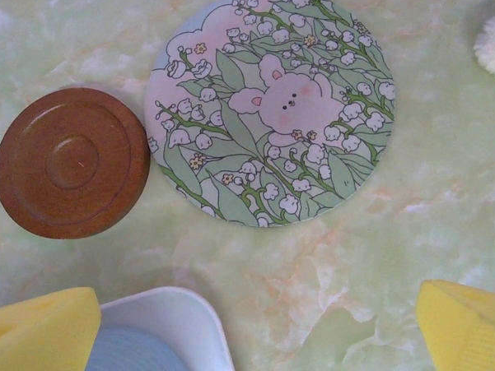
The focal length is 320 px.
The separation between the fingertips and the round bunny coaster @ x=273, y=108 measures 6.2 in.
